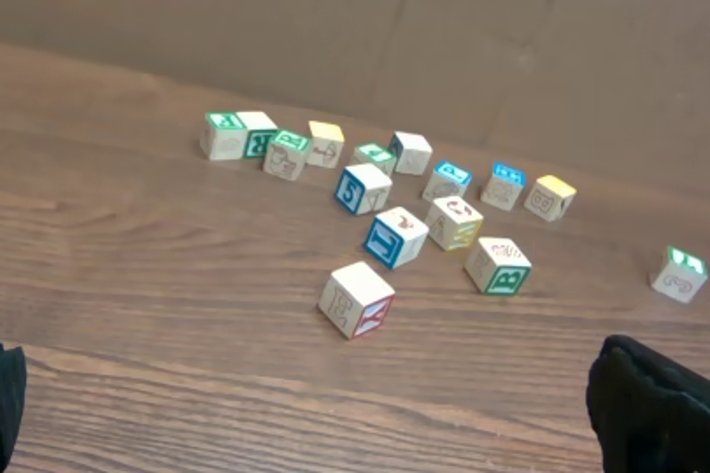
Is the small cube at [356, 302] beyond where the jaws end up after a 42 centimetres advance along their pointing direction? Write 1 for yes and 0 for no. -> 0
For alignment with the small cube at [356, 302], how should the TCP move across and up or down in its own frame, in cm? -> right by 4 centimetres, down by 15 centimetres
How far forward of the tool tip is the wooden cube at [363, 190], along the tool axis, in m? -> 0.33 metres
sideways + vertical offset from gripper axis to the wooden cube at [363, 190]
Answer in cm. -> right by 6 centimetres, down by 15 centimetres
